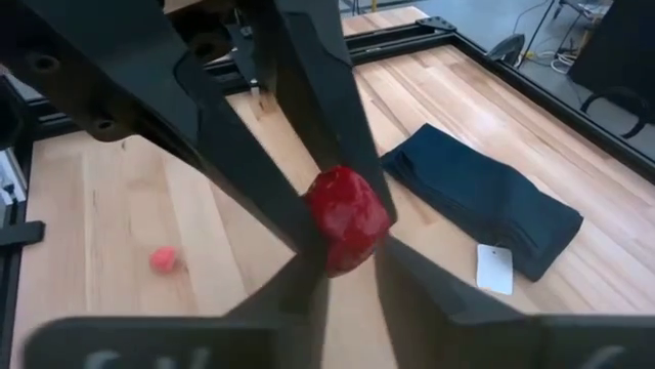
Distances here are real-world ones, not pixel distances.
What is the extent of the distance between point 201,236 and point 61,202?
17.7cm

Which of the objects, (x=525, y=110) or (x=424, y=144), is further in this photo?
(x=525, y=110)

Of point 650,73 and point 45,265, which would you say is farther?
point 650,73

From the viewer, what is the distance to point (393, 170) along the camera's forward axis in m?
0.424

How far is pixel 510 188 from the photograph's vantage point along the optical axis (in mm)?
386

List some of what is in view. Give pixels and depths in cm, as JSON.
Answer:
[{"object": "white tag", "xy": [499, 269], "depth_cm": 34.6}]

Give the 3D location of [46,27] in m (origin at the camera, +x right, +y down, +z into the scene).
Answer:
(-0.056, -0.032, 0.066)

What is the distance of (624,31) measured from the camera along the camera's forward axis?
1828 mm

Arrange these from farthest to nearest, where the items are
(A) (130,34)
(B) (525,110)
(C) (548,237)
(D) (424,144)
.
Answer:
(B) (525,110) > (D) (424,144) > (C) (548,237) > (A) (130,34)

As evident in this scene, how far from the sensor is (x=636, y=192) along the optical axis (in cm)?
42.5

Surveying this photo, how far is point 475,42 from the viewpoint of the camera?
63.6 centimetres

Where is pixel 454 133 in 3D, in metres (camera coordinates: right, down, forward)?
(0.191, -0.077, 0.488)

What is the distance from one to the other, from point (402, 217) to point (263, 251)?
0.534ft

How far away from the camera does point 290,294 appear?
0.214 feet

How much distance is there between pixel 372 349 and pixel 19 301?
0.331 meters

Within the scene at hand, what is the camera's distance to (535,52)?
2.389 meters

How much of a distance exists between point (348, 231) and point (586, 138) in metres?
0.557

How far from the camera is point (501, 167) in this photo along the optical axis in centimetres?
41.6
